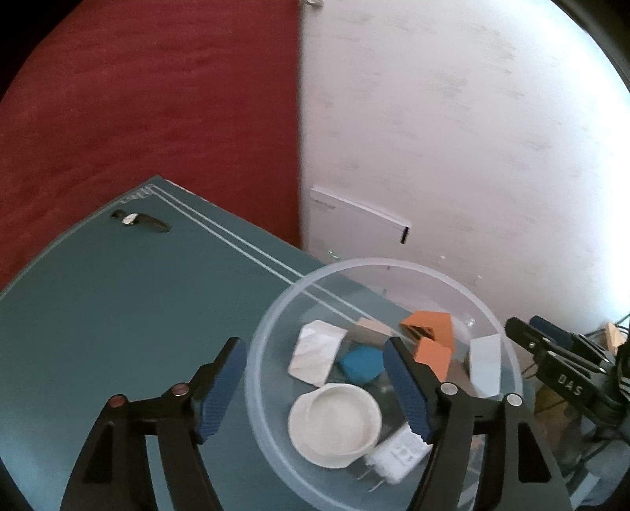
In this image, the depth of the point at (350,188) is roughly 0.798 m.
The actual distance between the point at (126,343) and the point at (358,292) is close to 0.239 m.
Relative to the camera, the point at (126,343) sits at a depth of 0.177 m.
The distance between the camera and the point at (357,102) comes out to 0.588 m.
